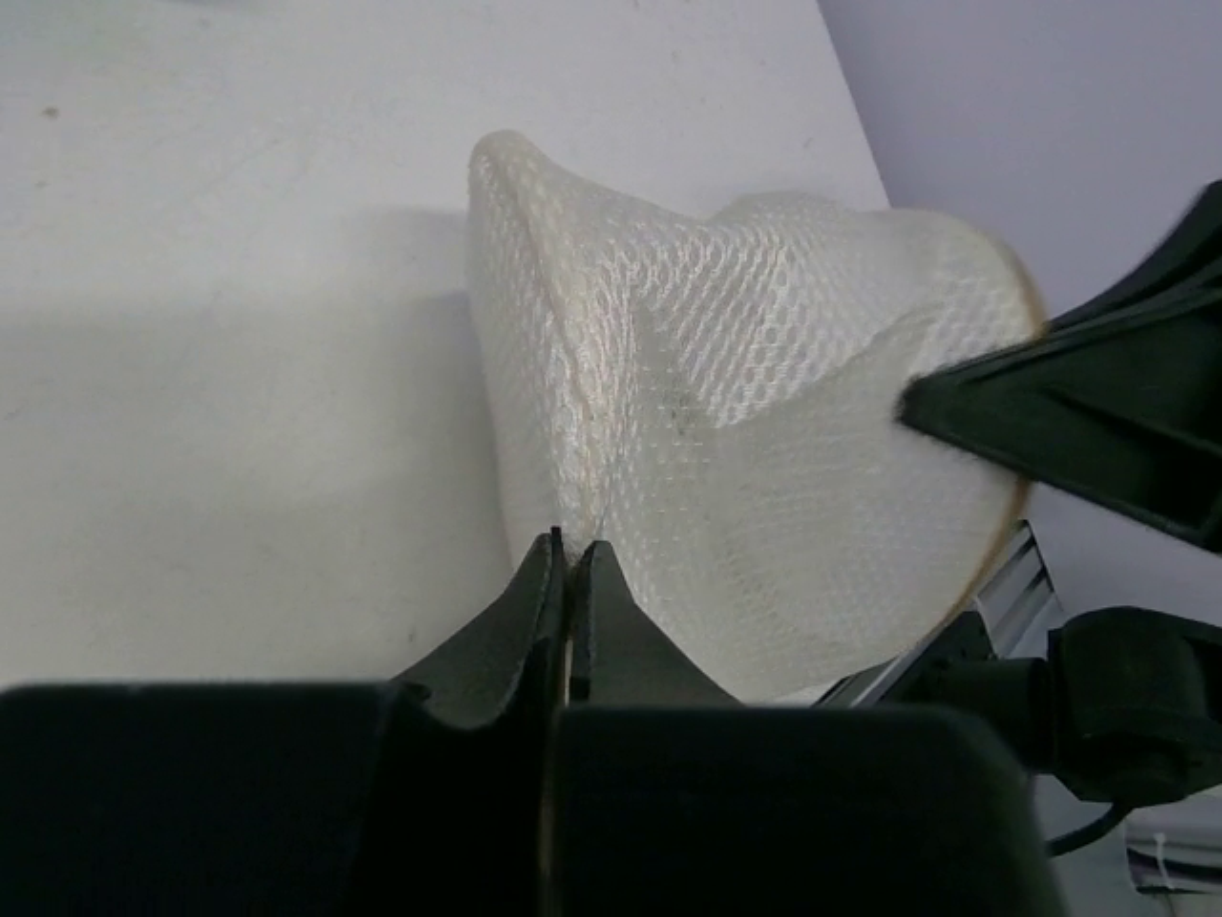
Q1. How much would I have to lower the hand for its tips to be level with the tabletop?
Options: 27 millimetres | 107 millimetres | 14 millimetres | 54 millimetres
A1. 107 millimetres

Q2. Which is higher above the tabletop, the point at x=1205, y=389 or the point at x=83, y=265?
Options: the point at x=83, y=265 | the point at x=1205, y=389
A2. the point at x=1205, y=389

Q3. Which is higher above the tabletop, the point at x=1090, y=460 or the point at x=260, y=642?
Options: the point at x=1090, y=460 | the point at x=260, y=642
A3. the point at x=1090, y=460

